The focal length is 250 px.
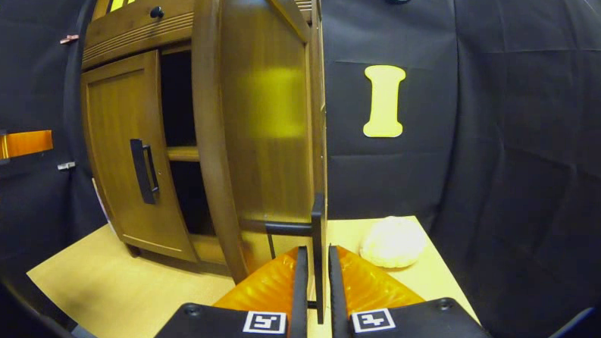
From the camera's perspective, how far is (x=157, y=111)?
1.184ft

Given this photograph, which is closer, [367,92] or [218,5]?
[218,5]

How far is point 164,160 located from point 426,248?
0.689m

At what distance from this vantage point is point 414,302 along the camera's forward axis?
7.6 cm

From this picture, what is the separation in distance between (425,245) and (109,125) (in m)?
0.783

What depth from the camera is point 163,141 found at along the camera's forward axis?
0.384 metres

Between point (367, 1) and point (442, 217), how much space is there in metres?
1.148

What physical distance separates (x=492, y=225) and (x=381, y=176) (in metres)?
0.538

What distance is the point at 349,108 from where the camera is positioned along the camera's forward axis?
0.881 metres

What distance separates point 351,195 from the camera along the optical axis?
1025 mm

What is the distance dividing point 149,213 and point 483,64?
1.177 m

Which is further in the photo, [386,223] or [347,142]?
[347,142]

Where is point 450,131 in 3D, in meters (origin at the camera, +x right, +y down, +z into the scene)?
(0.648, -0.165, 0.895)

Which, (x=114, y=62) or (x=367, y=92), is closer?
(x=114, y=62)

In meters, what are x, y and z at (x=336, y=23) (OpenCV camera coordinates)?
(0.133, -0.614, 0.749)

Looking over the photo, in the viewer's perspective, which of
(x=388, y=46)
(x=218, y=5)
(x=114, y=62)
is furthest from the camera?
(x=388, y=46)

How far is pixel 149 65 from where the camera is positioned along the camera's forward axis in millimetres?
331

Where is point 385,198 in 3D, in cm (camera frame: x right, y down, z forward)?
(37.3, 15.9, 102.8)

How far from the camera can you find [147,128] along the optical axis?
0.374m

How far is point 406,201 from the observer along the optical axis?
1030 millimetres

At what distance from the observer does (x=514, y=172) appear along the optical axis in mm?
598

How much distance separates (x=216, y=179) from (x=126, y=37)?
0.453 meters

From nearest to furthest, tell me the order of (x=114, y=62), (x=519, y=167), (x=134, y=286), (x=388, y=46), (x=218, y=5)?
(x=218, y=5) → (x=114, y=62) → (x=134, y=286) → (x=519, y=167) → (x=388, y=46)
